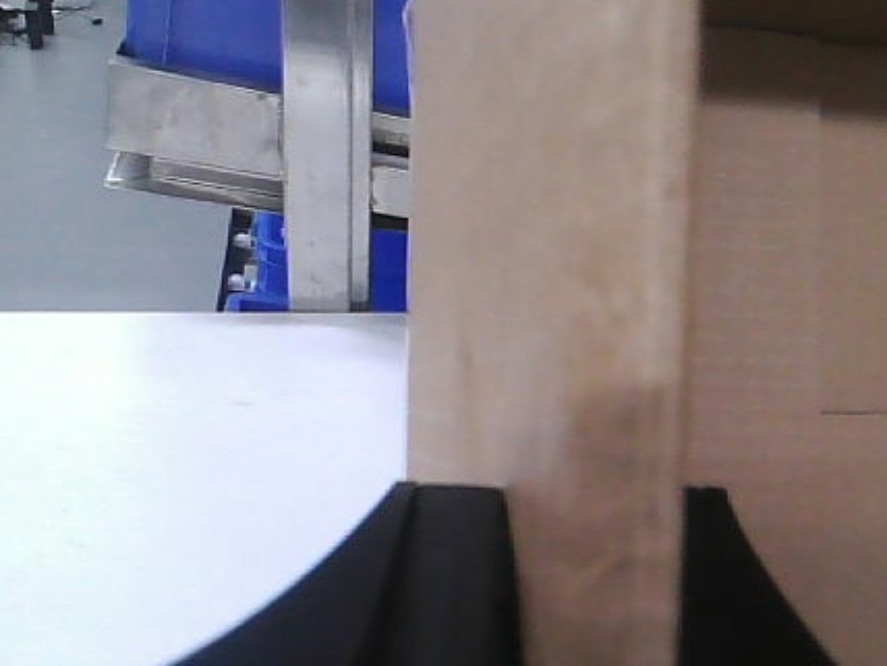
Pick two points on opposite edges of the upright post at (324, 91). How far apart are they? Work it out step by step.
True span ≈ 6.5 cm
Endpoints: (282, 91), (372, 91)
Apparent span = 372 - 282 = 90 px
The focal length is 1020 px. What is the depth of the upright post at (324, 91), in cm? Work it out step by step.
Depth = focal length * true span / apparent span = 1020 * 6.5 / 90 = 73.7 cm
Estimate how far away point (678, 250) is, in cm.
8.0
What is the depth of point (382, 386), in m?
0.780
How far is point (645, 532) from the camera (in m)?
0.078
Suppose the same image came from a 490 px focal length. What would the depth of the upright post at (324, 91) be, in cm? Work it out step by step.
Depth = focal length * true span / apparent span = 490 * 6.5 / 90 = 35.4 cm
